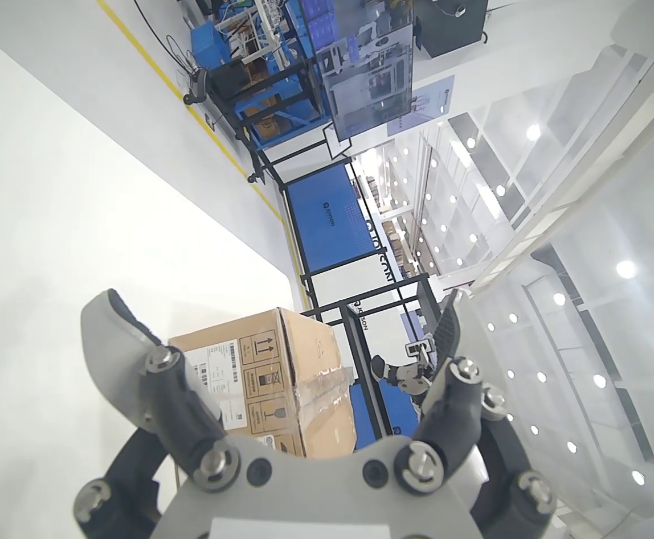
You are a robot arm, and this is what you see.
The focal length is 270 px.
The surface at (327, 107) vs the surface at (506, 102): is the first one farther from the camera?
Nope.
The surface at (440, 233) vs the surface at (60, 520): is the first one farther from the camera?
Yep.
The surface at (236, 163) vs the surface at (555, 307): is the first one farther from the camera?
Nope.
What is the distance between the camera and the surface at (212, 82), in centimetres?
223
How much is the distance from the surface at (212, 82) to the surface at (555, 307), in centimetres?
618
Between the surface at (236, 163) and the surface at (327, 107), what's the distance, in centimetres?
106
